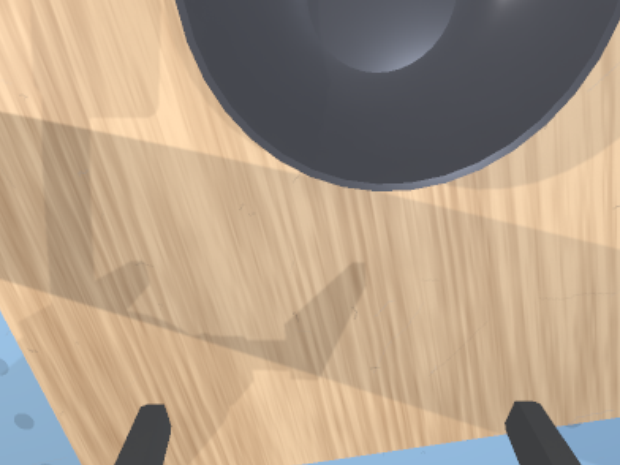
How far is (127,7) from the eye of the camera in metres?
0.187

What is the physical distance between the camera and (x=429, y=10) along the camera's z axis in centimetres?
18.2

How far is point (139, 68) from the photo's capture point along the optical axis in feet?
0.640

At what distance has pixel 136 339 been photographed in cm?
24.2

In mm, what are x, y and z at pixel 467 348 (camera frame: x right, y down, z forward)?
(90, 67, 239)

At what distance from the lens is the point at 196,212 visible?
217 mm

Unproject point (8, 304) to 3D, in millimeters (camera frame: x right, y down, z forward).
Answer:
(-176, 42, 236)

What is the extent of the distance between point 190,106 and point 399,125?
0.100 metres

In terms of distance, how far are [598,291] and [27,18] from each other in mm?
316

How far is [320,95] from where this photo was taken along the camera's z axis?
188 mm

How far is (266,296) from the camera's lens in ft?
0.759

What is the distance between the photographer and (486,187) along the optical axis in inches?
8.26
